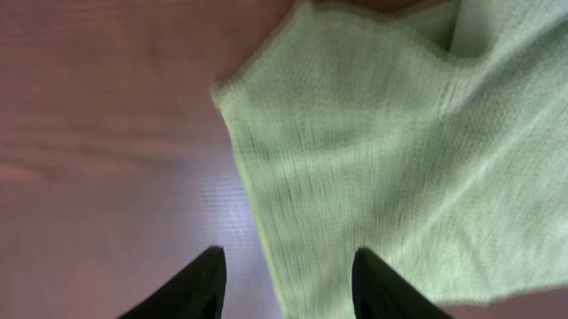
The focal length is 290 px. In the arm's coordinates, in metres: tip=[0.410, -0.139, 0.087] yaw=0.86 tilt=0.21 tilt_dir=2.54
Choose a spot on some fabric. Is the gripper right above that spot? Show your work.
Fabric: at (399, 136)
Where the gripper would land: (287, 175)
Offset right in the image ~ 0.070 m
Offset up in the image ~ 0.027 m
Image right, in the arm's axes = (cos(yaw), sin(yaw)) = (cos(0.86), sin(0.86)) = (0.652, 0.758)
Image up, in the arm's axes = (-sin(yaw), cos(yaw)) = (-0.758, 0.652)
Move = offset right * image right + offset up * image up = 0.070 * (0.652, 0.758) + 0.027 * (-0.758, 0.652) = (0.025, 0.071) m
Target = tip + move = (0.410, -0.139) + (0.025, 0.071) = (0.435, -0.068) m
Distance to move = sqrt(0.025**2 + 0.071**2) = 0.075 m
Lined up (within 0.02 m)? 0.075 >= 0.02, so no
